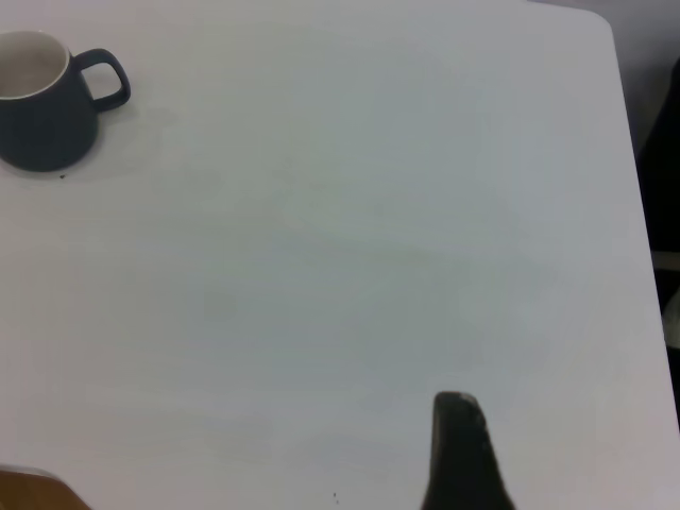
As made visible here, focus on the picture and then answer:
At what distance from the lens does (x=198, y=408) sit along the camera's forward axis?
467 millimetres

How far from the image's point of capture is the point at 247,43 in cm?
65.3

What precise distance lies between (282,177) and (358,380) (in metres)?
0.197

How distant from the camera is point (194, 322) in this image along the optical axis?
19.69 inches

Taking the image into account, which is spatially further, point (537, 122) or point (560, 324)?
point (537, 122)

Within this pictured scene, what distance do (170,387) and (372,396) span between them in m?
0.148

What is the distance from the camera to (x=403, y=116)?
622mm

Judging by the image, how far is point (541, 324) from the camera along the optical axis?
524 mm

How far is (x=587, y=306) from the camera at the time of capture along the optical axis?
0.536 m

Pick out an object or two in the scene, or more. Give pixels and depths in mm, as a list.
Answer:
- mug (48, 101): 492 mm

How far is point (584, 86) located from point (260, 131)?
1.092 ft

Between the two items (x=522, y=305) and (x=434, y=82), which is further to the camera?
(x=434, y=82)

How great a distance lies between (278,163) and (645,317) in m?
0.337

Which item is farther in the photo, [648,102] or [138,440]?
[648,102]

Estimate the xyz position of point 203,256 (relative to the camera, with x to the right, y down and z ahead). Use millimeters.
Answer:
(-107, -3, 529)

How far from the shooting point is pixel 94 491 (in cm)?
43.5

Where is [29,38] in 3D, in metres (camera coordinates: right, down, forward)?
(-0.241, -0.176, 0.516)

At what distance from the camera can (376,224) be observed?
55.8 cm
